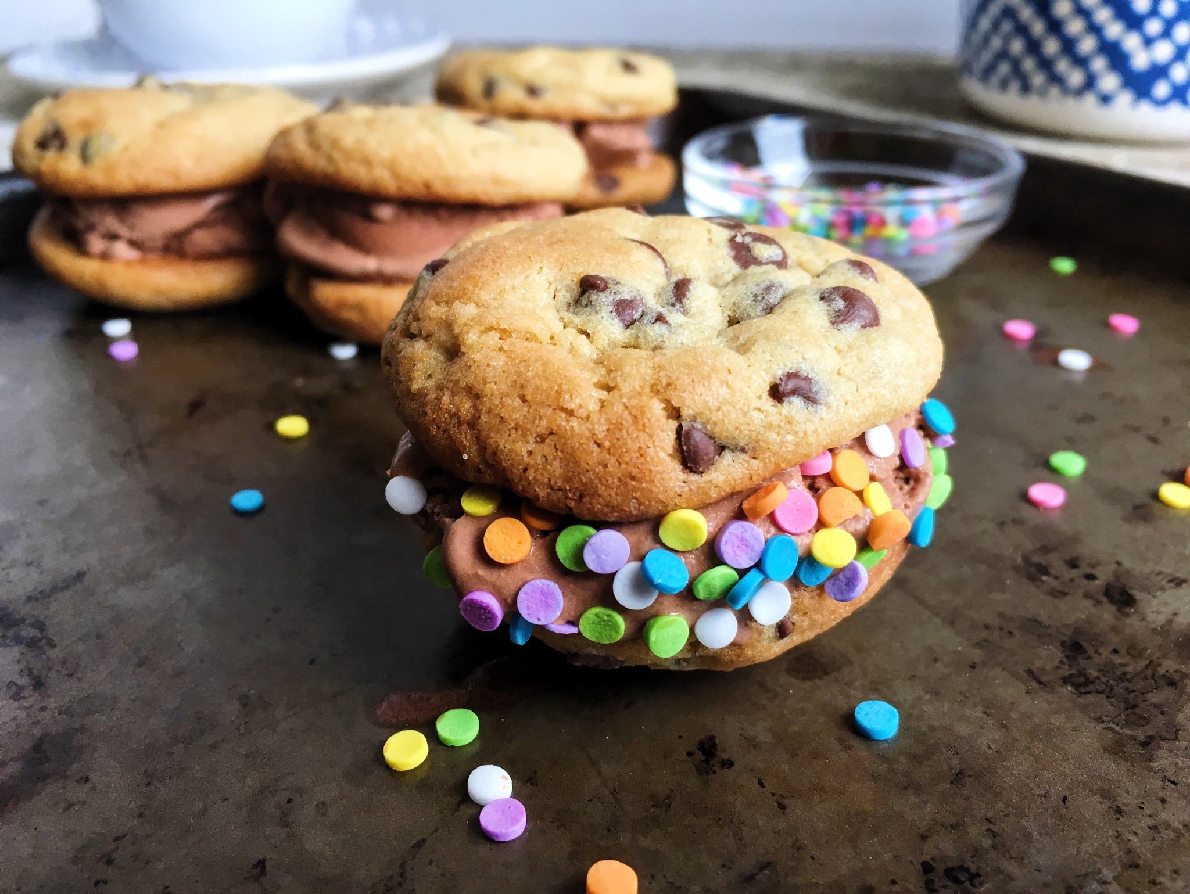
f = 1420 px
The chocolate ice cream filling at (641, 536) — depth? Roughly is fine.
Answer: ~19 centimeters
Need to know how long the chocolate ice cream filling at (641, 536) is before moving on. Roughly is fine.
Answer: ~7 centimeters
